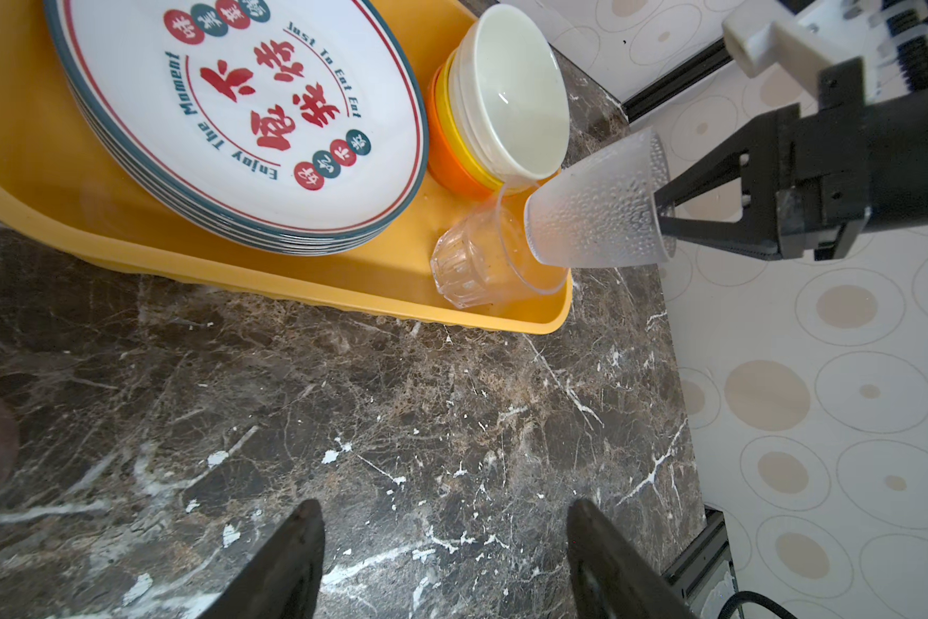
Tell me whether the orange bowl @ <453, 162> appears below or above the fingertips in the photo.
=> above
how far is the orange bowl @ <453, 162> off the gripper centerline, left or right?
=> right by 0.010 metres
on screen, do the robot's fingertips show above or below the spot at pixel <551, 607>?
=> above
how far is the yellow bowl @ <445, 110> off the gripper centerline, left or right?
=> right by 0.003 metres
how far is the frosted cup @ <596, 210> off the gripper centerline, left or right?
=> right by 0.091 metres
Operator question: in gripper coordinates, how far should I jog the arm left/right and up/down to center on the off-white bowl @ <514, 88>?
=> right by 0.064 metres and up by 0.116 metres
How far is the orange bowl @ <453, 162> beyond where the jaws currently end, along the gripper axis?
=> about 0.237 metres
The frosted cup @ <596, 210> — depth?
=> about 0.210 metres
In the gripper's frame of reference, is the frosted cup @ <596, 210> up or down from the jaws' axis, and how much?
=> up by 0.047 metres
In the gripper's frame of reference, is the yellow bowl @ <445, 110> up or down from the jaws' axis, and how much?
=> up by 0.098 metres
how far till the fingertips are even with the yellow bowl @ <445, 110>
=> about 0.237 metres
